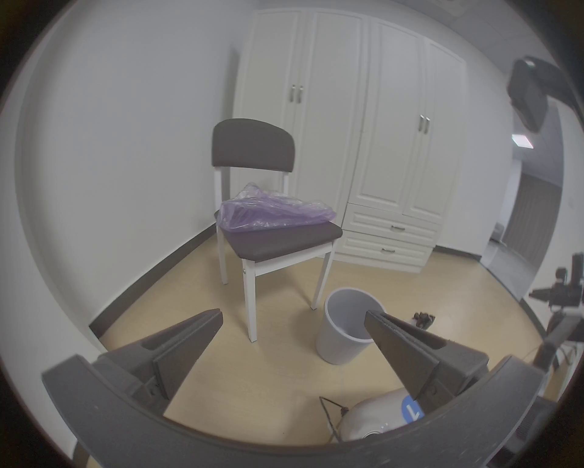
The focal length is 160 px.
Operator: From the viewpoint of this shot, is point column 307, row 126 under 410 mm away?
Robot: nope
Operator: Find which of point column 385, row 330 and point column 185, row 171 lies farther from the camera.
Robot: point column 185, row 171
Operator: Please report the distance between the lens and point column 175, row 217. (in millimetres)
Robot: approximately 832 mm
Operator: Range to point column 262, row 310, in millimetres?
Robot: approximately 698 mm
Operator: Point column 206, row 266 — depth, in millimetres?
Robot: approximately 909 mm
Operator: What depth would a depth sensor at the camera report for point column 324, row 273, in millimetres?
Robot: approximately 636 mm
